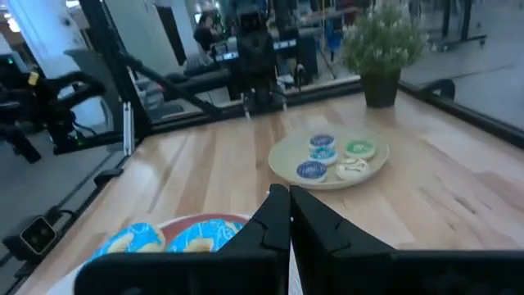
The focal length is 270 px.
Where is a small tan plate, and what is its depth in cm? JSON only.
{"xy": [290, 151], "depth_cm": 50.8}
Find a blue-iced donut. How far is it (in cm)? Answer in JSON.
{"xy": [206, 236], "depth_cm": 26.2}
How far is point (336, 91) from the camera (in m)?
0.764
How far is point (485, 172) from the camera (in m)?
0.365
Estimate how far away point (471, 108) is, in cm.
50.7
